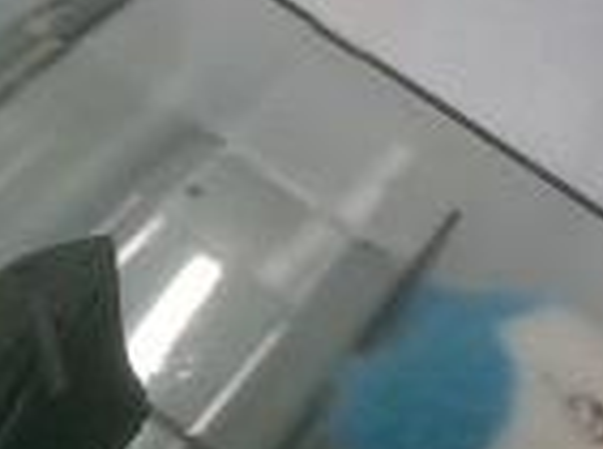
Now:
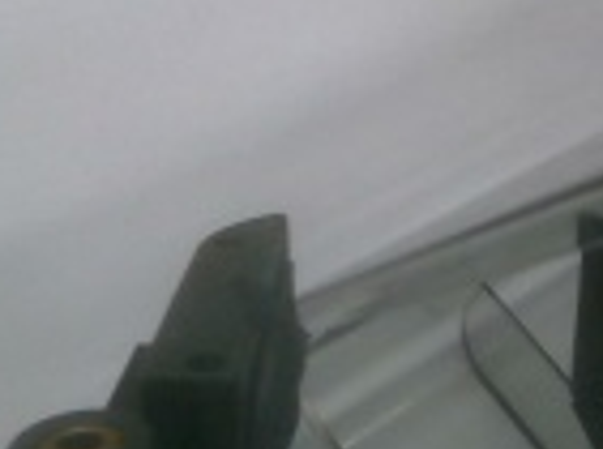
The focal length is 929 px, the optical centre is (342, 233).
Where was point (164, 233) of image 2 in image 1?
out of view
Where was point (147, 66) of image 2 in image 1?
out of view
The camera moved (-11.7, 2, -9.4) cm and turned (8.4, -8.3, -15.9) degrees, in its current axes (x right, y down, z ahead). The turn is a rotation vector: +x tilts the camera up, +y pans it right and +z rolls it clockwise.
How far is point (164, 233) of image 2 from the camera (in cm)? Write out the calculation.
Same point in image 1: out of view, so can't triangulate
Estimated depth ≈ 22.2 cm
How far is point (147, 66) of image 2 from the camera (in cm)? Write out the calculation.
Same point in image 1: out of view, so can't triangulate
Estimated depth ≈ 25.0 cm
